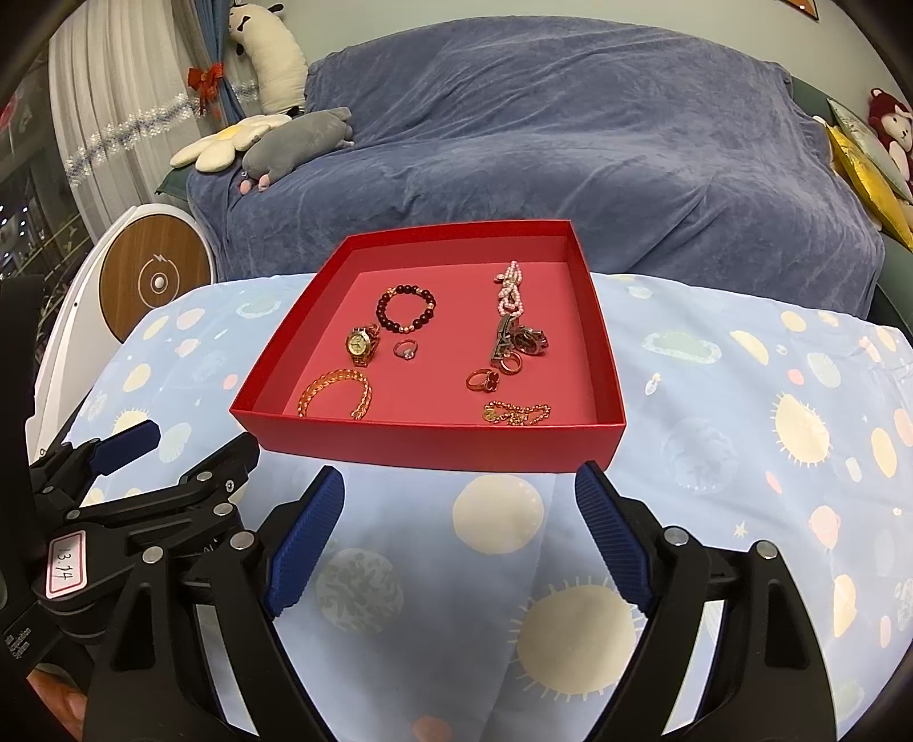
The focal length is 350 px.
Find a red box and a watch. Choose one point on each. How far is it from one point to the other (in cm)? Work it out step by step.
Red box: pixel (435, 436), depth ≈ 17.8 cm
Watch: pixel (363, 341), depth ≈ 27.2 cm
Gap across the image ≈ 8.5 cm
Depth gap = 27.2 − 17.8 = 9.4 cm
Distance = √(gap across the image² + depth gap²) = √(8.5² + 9.4²) = 12.7 cm
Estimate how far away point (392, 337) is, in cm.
30.1
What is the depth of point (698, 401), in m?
0.200
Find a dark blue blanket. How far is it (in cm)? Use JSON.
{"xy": [677, 150], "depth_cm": 66.3}
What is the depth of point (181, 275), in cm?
86.0
